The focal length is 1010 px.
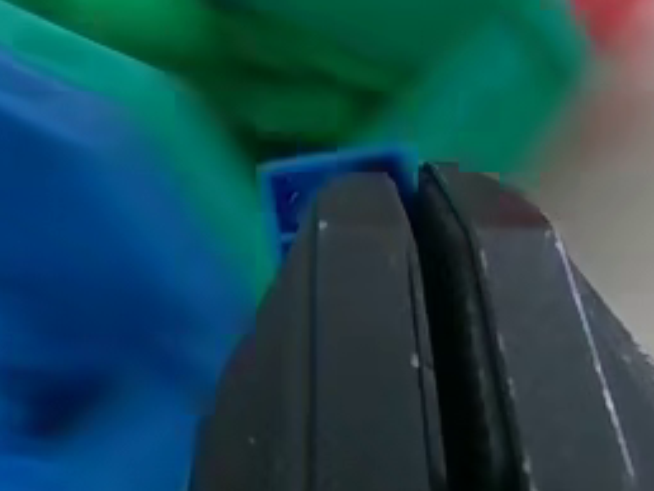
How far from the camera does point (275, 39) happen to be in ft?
0.91

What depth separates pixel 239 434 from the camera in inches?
2.56

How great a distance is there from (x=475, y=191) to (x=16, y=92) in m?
0.10

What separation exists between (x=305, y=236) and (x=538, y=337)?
0.065 ft

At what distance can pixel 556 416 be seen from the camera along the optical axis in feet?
0.20

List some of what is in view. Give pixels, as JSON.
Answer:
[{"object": "small blue block", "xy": [297, 193]}]

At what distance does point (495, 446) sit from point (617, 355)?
12mm

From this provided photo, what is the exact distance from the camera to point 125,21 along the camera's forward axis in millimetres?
267

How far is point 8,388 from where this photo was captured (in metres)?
0.20

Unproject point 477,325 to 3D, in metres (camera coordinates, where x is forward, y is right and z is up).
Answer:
(0.068, 0.010, -0.005)

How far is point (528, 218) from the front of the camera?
0.258ft

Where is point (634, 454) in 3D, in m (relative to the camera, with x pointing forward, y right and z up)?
(0.062, 0.019, -0.013)

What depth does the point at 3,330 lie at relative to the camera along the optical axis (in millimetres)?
207

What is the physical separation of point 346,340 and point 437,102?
0.499 feet

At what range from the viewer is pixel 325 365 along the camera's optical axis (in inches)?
2.55
